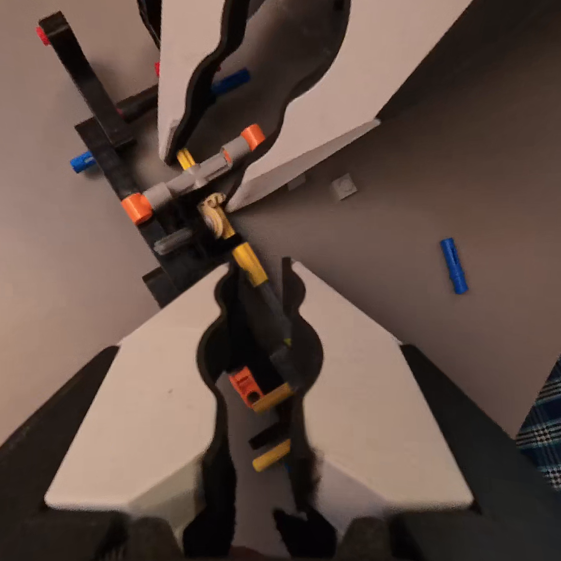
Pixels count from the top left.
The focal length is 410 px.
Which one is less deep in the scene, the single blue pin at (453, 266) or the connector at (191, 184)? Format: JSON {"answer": "connector"}
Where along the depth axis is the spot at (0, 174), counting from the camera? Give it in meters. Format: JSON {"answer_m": 0.145}
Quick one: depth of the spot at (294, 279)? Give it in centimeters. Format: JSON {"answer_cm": 12.5}
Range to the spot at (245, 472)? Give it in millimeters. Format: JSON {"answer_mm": 157}
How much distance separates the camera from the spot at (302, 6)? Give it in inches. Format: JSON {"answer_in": 6.8}
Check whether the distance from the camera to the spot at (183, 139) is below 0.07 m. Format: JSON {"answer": false}
